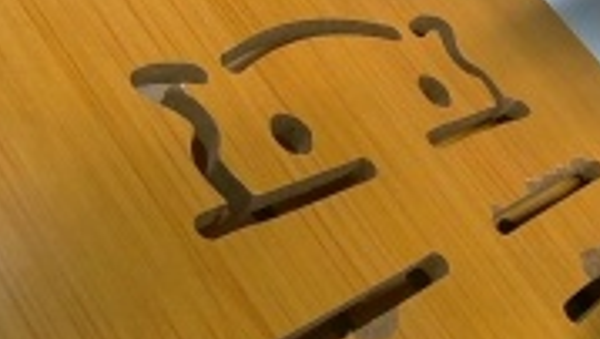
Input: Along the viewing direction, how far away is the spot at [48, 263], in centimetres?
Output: Estimated at 6.4 cm.
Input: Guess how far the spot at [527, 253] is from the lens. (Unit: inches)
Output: 3.8 in from the camera.
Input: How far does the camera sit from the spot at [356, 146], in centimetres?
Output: I'd estimate 9.4 cm.
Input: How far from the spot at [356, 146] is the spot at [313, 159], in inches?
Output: Looks like 0.3 in.
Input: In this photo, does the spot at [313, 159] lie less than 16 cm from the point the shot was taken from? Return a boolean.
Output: true
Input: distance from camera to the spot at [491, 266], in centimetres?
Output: Its depth is about 9.2 cm.
